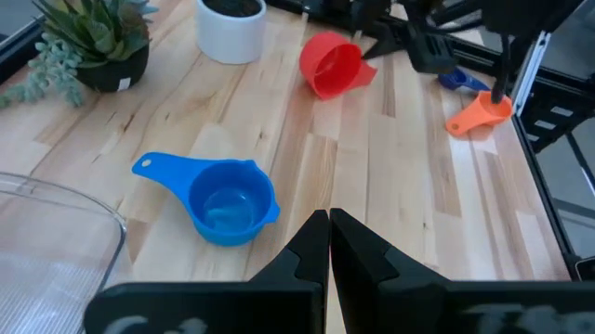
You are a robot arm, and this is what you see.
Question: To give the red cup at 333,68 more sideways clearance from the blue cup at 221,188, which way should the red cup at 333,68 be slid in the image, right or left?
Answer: right

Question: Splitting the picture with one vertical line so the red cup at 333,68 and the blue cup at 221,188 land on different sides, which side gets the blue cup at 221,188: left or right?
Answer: left

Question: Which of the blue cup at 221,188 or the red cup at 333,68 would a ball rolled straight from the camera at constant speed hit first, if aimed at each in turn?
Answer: the blue cup

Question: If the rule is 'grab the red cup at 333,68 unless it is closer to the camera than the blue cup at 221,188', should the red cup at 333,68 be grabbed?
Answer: yes

